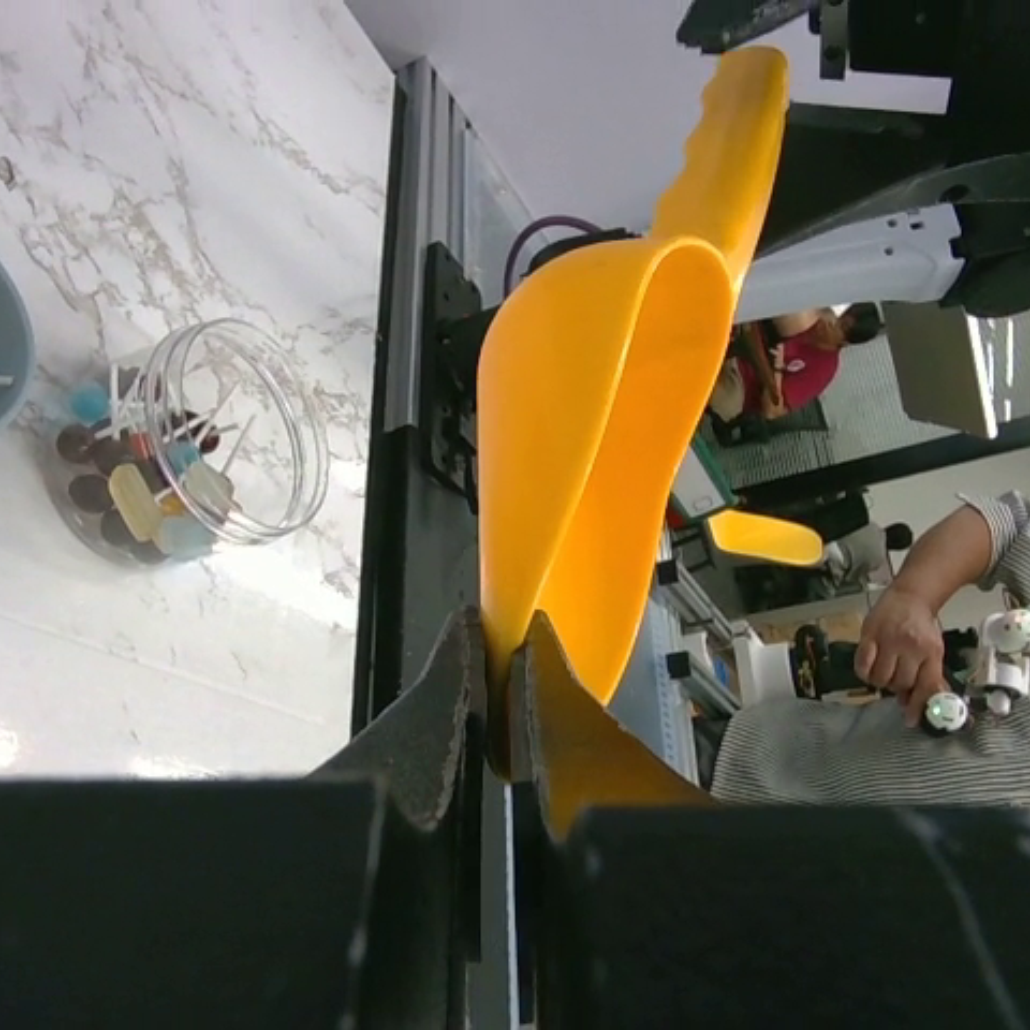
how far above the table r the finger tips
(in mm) 194 millimeters.
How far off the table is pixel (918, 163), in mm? 294 millimeters.
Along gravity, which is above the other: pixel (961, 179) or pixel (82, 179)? Pixel (961, 179).
